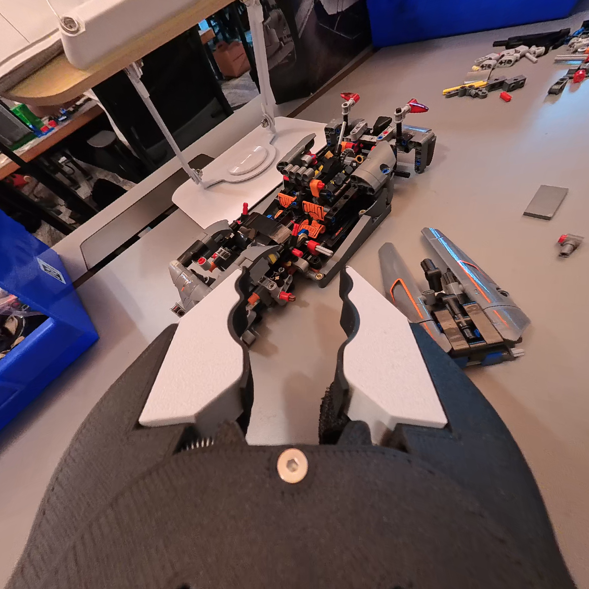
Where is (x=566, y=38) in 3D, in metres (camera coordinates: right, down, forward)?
(0.303, -0.285, 0.275)

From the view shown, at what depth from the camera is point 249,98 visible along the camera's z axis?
254.2 cm

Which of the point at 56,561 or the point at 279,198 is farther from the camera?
the point at 279,198

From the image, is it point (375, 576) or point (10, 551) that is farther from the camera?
point (10, 551)

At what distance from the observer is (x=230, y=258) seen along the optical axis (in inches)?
8.22

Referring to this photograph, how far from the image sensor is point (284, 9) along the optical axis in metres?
0.344

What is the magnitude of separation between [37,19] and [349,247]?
28.0cm

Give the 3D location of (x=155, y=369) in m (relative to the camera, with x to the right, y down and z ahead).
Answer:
(-0.041, 0.022, 0.074)

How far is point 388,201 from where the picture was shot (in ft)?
0.712

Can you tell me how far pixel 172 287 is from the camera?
26.9cm

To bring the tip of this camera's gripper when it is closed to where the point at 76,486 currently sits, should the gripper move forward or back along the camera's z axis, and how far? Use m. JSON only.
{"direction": "back", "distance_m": 0.102}

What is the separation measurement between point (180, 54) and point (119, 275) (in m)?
1.042

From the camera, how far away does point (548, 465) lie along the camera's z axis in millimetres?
115

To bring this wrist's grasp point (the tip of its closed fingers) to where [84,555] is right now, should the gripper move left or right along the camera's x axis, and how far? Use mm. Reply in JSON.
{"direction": "left", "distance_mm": 33}

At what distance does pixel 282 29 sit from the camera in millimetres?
360

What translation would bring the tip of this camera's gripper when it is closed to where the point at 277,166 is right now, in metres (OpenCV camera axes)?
(-0.017, -0.116, 0.100)

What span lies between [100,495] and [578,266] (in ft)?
0.811

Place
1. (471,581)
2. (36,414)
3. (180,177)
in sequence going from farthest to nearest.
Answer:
(180,177)
(36,414)
(471,581)

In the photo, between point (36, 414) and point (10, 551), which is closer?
point (10, 551)

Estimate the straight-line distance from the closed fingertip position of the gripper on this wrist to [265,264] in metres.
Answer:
0.036

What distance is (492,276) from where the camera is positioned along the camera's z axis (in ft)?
0.552

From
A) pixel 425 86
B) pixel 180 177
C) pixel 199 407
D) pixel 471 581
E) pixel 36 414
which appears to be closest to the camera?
pixel 471 581

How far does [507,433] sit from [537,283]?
149mm

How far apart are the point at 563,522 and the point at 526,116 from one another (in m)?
0.318

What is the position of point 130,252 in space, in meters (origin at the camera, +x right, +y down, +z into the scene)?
(-0.224, -0.057, 0.336)

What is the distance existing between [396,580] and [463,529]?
1.4 centimetres

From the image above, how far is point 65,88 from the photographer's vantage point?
0.190 m
